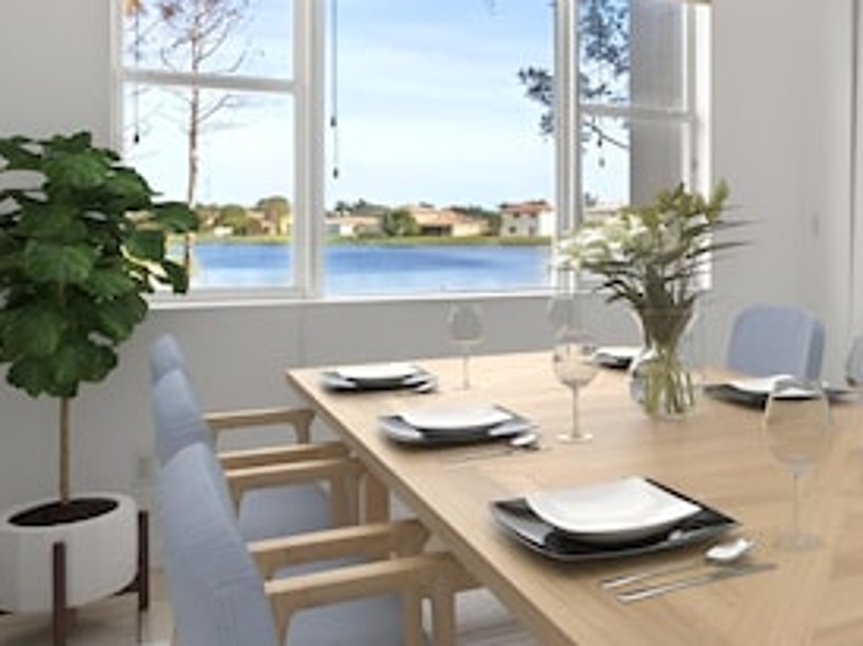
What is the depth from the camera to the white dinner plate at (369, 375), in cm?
248.1
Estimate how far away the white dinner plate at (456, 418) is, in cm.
193.0
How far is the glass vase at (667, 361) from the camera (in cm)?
207.6
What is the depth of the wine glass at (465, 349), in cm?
243.2
